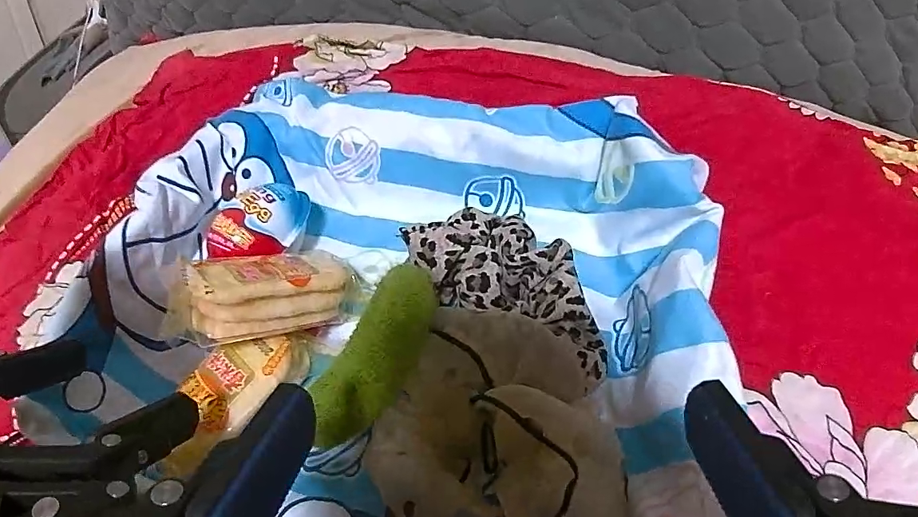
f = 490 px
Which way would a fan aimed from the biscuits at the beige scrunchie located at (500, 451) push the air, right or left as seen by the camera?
Right.
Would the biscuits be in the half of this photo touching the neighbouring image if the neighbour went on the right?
No.
